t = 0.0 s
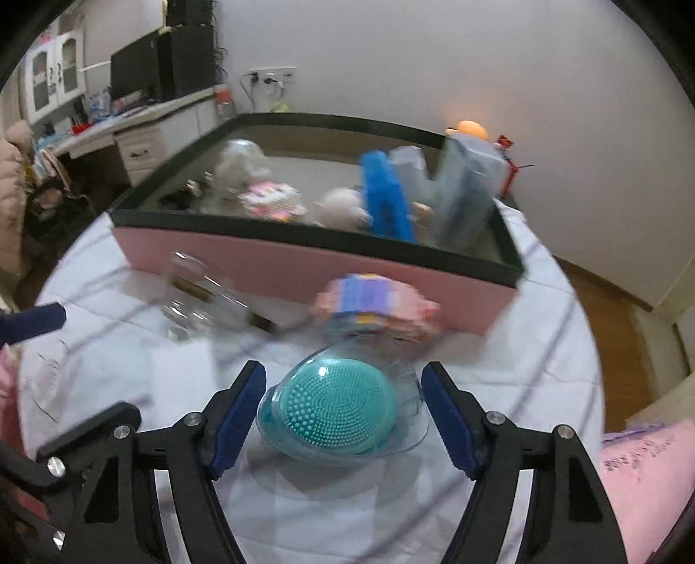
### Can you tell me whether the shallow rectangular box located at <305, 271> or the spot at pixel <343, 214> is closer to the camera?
the shallow rectangular box located at <305, 271>

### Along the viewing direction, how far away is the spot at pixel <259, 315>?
15.6 centimeters

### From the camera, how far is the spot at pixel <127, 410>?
7.0 centimeters

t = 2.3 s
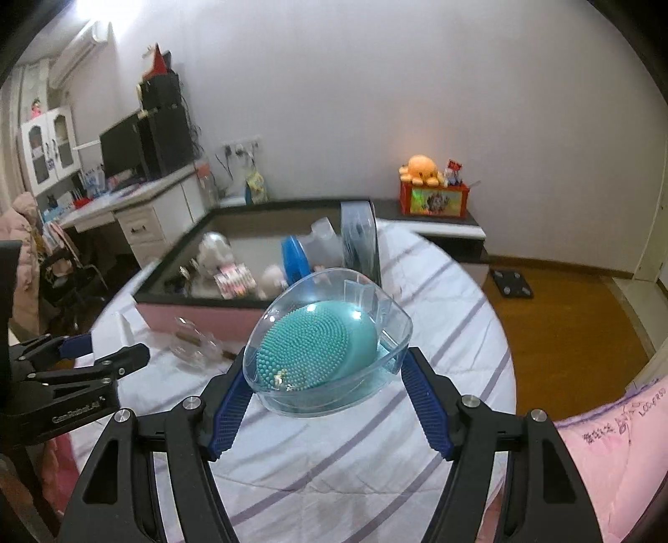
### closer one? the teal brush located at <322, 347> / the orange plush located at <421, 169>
the teal brush

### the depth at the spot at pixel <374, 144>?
113.5 centimeters

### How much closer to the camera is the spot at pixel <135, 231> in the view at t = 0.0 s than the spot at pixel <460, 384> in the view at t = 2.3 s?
5.1 centimeters

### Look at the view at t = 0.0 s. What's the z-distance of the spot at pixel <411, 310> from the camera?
12.1 centimeters

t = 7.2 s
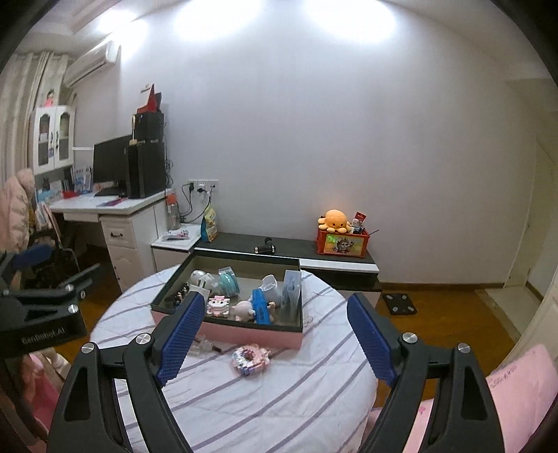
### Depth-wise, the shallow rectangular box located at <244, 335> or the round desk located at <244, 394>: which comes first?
the round desk

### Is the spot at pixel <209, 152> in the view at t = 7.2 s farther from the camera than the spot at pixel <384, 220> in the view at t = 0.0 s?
yes

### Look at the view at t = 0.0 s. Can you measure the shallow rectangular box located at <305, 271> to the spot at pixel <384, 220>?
6.0 centimeters

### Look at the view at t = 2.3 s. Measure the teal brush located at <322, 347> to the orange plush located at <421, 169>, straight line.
113.8 centimeters

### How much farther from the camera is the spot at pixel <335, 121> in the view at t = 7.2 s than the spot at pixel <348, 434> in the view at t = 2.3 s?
103.8 centimeters

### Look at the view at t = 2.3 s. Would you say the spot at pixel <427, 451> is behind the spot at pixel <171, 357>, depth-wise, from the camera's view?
no

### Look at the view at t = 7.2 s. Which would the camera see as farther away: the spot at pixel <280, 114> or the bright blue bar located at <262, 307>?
the spot at pixel <280, 114>

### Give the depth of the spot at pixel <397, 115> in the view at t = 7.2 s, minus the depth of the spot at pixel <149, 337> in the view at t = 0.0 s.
98.7 centimeters

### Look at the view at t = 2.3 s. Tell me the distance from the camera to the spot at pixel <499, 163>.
105.8 centimeters

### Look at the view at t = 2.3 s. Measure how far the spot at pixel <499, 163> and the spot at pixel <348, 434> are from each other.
149.3 centimeters

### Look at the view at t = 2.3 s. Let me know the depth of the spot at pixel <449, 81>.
84.6 centimeters

